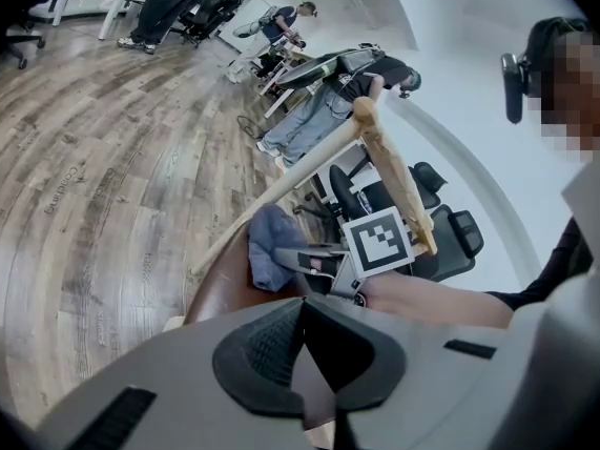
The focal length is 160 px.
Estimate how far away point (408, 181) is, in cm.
28.1
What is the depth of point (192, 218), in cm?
59.6
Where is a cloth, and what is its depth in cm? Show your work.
Location: (269, 243)
Edges: (277, 205), (277, 291)
Size in the image = 291 − 205 = 86 px
True size ≈ 14.7 cm
Depth = focal length × true size ÷ size in the image = 160 × 14.7 ÷ 86 = 27.3 cm
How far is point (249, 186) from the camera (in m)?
0.992
